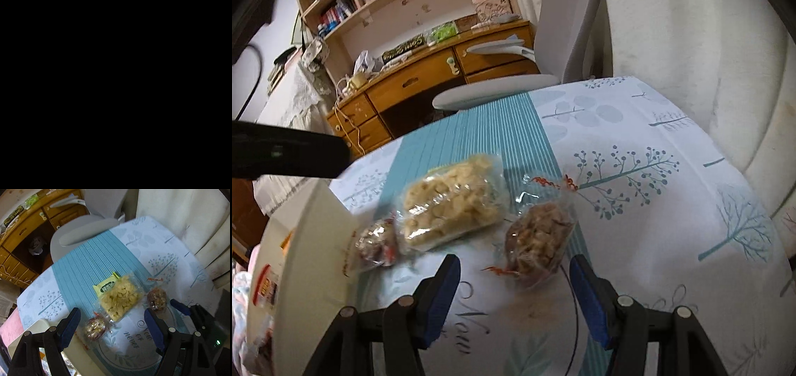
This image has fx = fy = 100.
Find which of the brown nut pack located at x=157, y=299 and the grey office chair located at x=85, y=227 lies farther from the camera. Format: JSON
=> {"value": "grey office chair"}
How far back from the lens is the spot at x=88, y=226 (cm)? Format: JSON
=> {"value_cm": 30.1}
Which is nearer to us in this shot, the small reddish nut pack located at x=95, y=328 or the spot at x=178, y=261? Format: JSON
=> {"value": "small reddish nut pack located at x=95, y=328"}
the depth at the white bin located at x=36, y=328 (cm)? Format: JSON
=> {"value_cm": 13.1}
